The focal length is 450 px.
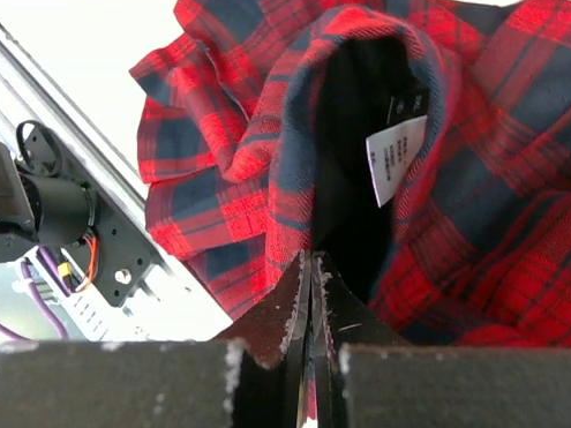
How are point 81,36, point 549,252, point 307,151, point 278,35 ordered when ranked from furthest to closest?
point 81,36
point 278,35
point 549,252
point 307,151

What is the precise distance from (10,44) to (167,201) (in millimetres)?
307

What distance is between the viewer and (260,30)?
34.9cm

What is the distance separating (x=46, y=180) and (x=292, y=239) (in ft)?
1.063

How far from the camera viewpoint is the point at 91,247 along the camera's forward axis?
0.433 meters

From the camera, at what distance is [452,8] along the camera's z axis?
0.998ft

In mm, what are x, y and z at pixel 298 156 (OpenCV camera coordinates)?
(4, -20, 167)

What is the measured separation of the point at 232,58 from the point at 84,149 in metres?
0.197

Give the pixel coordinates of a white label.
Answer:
(395, 156)

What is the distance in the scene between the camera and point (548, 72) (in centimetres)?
24.5

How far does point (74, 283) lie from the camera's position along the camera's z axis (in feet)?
1.459

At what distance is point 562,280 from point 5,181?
37.2 cm

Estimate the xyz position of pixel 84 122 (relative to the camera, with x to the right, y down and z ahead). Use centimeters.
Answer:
(-20.3, -9.1, 47.3)

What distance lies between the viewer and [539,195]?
26.1cm

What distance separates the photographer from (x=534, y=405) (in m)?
0.036

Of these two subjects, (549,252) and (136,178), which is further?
(136,178)

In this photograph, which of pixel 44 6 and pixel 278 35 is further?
pixel 44 6

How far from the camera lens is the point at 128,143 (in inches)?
17.72
